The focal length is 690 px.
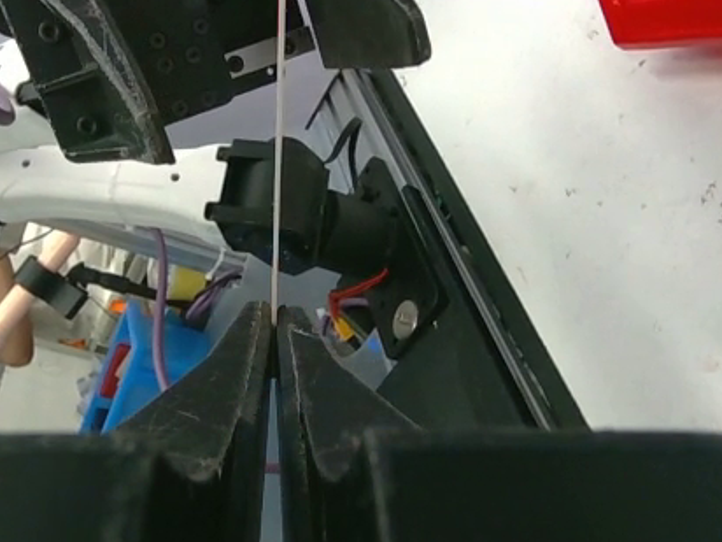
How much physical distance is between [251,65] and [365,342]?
357 mm

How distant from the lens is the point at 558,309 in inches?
15.77

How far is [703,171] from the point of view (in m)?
0.34

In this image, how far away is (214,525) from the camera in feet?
0.16

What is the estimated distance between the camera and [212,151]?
49.9 cm

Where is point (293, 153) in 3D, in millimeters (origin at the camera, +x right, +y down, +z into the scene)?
(-49, -85, 496)

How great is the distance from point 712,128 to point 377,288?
27.6cm

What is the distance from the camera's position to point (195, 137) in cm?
79.5

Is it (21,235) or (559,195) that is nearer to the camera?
(559,195)

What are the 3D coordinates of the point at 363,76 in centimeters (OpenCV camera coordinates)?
(0.2, -20.7, 72.7)

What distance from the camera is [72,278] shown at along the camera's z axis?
0.89 metres

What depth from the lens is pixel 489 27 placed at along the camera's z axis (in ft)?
1.78

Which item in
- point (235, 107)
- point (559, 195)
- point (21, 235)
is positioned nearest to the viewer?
point (559, 195)

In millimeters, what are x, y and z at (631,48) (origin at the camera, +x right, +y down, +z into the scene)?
(140, -116, 366)

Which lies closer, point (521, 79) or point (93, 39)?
point (93, 39)

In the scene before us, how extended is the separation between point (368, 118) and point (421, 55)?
51.8 centimetres

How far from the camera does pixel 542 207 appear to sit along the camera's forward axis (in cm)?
43.4

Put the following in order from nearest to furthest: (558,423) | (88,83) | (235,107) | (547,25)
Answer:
(88,83) < (558,423) < (547,25) < (235,107)

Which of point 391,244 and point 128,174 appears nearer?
point 128,174

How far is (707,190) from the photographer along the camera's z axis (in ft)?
1.11

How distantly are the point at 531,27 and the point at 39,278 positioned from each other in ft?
2.24

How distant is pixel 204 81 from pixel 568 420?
10.27 inches

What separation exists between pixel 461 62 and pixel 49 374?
256.0 cm
